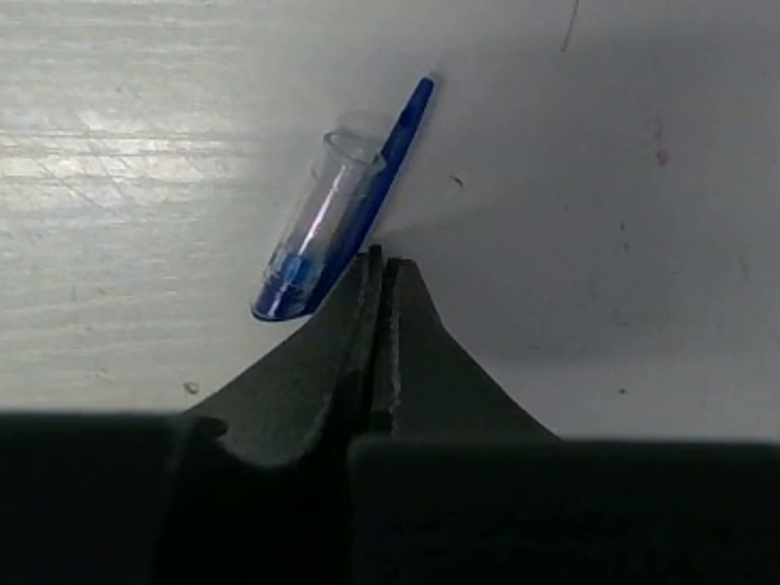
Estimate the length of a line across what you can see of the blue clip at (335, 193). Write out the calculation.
Physical size: about 1.3 cm
Endpoints: (311, 182), (379, 214)
Size in pixels = sqrt((379 - 311)^2 + (214 - 182)^2) = 75 px
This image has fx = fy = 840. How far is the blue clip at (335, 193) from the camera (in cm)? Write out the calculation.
Depth = focal length * physical size / size in pixels = 840 * 1.3 / 75 = 14.6 cm
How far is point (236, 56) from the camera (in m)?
0.137
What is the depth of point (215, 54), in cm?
13.7
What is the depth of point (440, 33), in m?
0.138
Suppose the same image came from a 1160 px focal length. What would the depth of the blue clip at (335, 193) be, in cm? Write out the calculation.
Depth = focal length * physical size / size in pixels = 1160 * 1.3 / 75 = 20.1 cm
